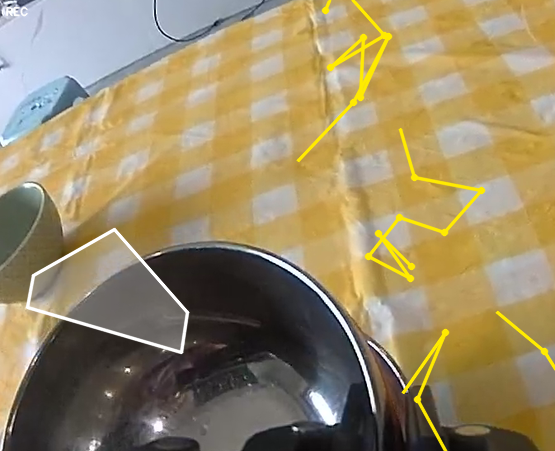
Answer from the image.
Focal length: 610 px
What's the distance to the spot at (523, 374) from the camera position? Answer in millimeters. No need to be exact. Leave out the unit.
252

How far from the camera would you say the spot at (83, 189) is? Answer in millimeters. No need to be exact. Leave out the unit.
521

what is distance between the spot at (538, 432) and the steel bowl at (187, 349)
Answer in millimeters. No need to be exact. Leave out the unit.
152

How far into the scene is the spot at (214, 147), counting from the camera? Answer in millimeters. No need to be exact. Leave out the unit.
473

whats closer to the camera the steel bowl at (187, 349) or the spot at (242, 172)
steel bowl at (187, 349)

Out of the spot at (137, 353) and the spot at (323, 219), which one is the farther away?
spot at (323, 219)

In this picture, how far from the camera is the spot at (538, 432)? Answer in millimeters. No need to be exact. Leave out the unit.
232

